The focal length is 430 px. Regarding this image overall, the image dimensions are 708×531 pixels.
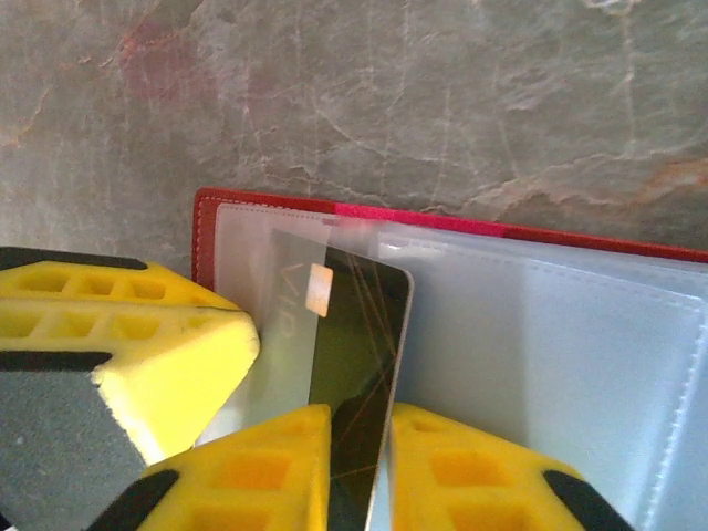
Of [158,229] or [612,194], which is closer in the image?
[612,194]

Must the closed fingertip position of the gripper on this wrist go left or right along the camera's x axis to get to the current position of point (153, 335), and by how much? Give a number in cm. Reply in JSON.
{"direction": "left", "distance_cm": 4.8}

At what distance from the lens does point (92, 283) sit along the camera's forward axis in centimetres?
11.5

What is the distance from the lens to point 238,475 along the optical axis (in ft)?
0.234

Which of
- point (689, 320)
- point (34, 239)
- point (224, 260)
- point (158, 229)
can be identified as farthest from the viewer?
point (34, 239)

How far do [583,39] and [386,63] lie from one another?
4.1 cm

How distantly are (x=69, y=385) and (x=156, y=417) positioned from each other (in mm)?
19

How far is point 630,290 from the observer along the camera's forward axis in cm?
6.5

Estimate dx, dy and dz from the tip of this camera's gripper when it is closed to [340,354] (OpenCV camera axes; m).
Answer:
(-0.004, -0.014, 0.004)

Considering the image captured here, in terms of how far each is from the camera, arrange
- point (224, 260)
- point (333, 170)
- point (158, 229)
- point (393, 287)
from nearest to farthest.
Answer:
1. point (393, 287)
2. point (333, 170)
3. point (224, 260)
4. point (158, 229)

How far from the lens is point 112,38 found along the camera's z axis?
17.9 centimetres

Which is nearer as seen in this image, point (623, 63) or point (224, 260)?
point (623, 63)

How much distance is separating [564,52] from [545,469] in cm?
6.9

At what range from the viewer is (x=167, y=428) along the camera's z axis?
98 millimetres

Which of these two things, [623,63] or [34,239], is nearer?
[623,63]

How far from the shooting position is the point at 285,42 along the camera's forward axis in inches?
4.57

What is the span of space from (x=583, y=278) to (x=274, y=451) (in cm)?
5.7

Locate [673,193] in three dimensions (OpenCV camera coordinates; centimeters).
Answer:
(4.9, -1.1, 6.6)

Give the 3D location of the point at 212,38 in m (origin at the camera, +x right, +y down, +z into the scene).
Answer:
(-0.046, -0.071, 0.136)

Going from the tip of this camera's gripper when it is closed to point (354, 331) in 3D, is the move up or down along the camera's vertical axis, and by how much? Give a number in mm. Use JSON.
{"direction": "up", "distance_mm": 20}

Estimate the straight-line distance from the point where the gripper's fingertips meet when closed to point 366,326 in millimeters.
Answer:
22

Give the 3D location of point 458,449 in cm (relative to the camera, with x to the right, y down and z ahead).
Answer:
(1.7, 3.1, 7.1)

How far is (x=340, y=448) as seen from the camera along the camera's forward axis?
0.096m

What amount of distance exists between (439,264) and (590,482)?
0.044 meters

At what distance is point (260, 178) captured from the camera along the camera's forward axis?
12.6cm

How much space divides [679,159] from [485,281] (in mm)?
35

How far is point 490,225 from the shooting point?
0.084 meters
